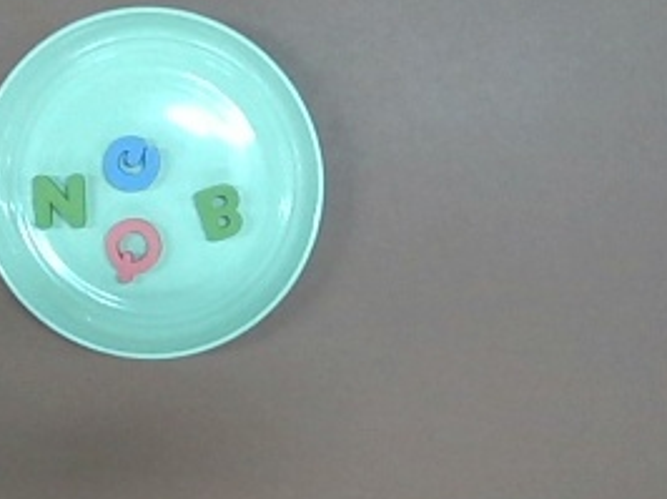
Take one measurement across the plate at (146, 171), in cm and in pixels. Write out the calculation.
Actual span ≈ 19.8 cm
Opposite edges: (147, 8), (147, 357)
Span in pixels = 357 - 8 = 349 px
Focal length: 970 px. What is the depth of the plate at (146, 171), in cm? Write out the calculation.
Depth = focal length × actual span / span in pixels = 970 × 19.8 / 349 = 55.0 cm
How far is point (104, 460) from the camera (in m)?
0.60
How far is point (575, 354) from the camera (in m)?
0.59
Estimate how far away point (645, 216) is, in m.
0.58
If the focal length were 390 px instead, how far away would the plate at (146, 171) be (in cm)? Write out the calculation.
Depth = focal length × actual span / span in pixels = 390 × 19.8 / 349 = 22.1 cm
